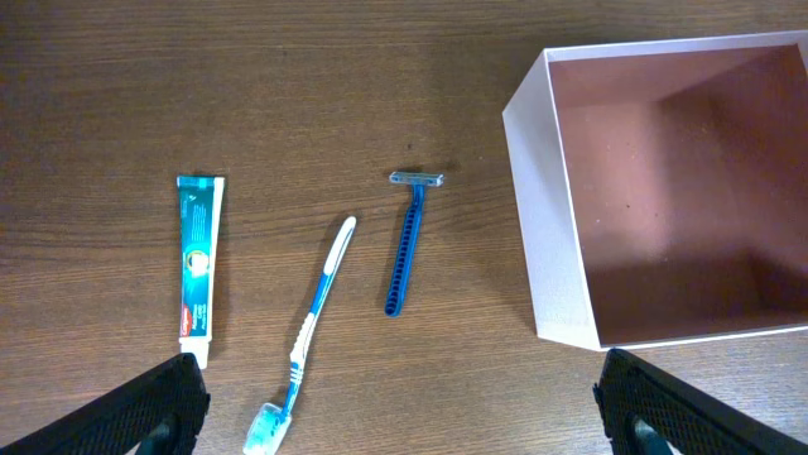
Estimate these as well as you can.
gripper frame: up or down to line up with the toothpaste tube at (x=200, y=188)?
Down.

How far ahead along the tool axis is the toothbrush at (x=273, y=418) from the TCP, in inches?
About 5.1 in.

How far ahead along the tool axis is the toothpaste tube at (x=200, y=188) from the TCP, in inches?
About 9.0 in.

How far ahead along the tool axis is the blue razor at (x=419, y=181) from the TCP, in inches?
About 9.5 in.

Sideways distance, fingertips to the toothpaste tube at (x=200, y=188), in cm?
Left: 16.0 cm.

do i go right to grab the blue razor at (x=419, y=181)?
Yep.

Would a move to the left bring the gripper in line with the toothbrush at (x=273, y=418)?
Yep.

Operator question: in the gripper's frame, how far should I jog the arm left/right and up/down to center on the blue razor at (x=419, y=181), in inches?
Right: 0.5 in; down: 1.5 in.

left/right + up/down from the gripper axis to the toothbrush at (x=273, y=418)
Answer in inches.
Left: 3.7 in; down: 7.0 in.

